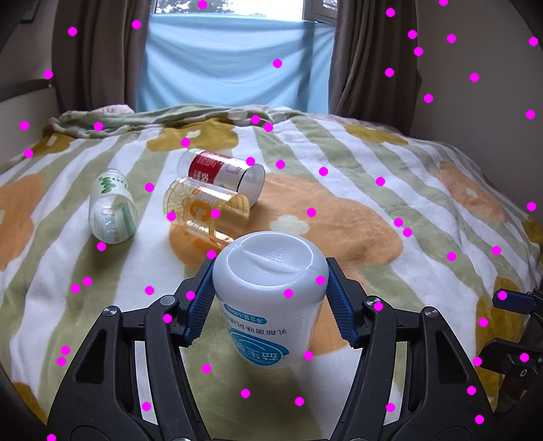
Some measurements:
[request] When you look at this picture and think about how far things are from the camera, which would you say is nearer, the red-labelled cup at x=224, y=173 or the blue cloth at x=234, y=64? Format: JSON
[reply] {"answer": "red-labelled cup"}
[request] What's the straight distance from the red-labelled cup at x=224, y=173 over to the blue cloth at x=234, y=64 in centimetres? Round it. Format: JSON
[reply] {"answer_cm": 96}
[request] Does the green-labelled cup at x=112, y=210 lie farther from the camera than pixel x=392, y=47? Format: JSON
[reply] {"answer": false}
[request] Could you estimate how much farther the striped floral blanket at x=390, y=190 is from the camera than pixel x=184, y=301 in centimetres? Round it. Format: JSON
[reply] {"answer_cm": 28}
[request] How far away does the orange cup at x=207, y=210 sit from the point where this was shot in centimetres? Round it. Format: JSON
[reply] {"answer_cm": 18}
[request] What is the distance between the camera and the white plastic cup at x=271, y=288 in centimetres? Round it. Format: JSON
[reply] {"answer_cm": 8}
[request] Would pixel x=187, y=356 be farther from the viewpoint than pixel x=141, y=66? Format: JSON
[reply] {"answer": false}
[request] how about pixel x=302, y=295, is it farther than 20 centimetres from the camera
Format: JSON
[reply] {"answer": false}
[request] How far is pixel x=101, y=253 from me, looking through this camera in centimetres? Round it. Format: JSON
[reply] {"answer_cm": 17}
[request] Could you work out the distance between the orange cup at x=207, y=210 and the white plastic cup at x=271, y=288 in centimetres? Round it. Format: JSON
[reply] {"answer_cm": 12}
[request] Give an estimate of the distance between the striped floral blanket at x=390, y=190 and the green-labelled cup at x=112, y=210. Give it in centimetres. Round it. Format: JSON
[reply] {"answer_cm": 44}
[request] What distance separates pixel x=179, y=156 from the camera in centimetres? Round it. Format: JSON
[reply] {"answer_cm": 40}
